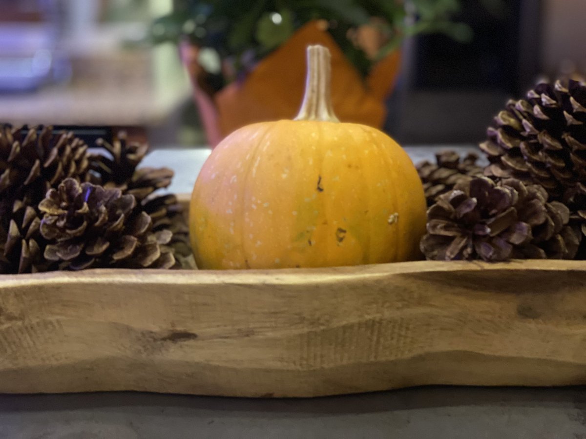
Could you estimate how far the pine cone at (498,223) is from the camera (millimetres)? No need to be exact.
407mm

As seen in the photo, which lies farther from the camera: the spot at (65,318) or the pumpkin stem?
The pumpkin stem

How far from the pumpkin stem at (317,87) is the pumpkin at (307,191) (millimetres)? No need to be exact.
88mm

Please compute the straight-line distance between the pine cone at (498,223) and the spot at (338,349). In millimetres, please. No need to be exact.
106mm

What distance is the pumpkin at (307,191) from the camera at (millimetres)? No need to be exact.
423mm

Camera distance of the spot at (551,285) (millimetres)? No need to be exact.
394mm

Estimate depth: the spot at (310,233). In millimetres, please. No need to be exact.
423mm

